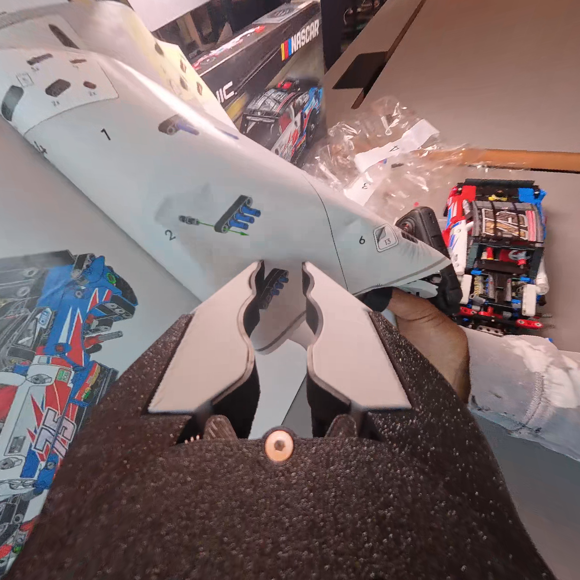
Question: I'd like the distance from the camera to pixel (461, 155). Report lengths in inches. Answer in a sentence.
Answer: Pixel (461, 155) appears at a camera distance of 17.3 inches.

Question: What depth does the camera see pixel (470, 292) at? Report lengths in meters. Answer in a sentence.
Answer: Relative to the camera, pixel (470, 292) sits at a depth of 0.314 meters.

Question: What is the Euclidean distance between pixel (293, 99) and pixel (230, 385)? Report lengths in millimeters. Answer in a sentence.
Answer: The 3D distance between pixel (293, 99) and pixel (230, 385) comes to 487 millimeters.

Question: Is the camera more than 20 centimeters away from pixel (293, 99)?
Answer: Yes

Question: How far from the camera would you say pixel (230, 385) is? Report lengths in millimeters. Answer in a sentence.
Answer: Relative to the camera, pixel (230, 385) sits at a depth of 68 millimeters.

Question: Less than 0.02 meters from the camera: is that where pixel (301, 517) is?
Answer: No

